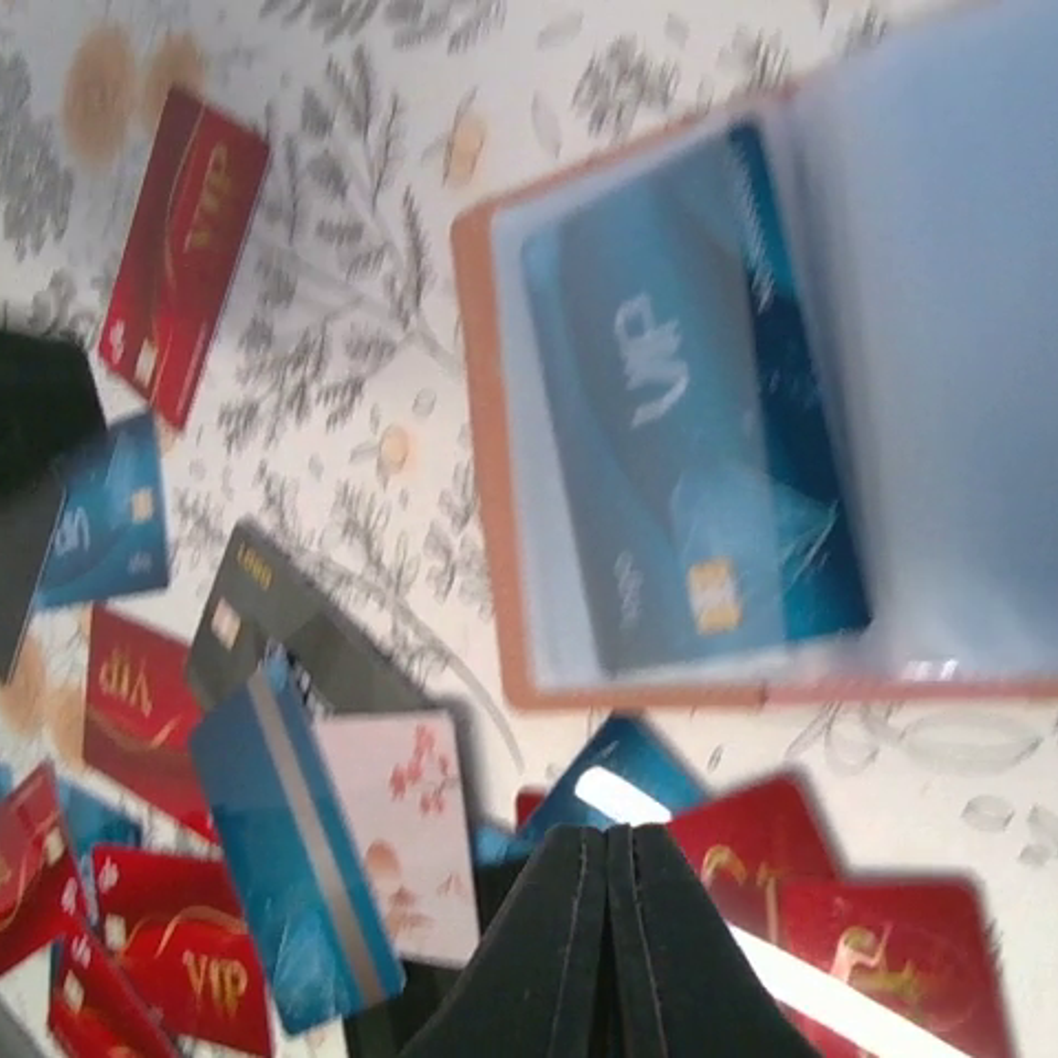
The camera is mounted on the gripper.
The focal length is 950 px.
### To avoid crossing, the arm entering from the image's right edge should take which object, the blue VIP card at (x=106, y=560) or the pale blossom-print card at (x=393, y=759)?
the pale blossom-print card

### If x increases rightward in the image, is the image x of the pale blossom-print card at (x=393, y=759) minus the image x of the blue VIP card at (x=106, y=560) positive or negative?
positive

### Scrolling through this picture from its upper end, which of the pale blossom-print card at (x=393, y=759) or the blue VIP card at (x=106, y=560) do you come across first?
the blue VIP card

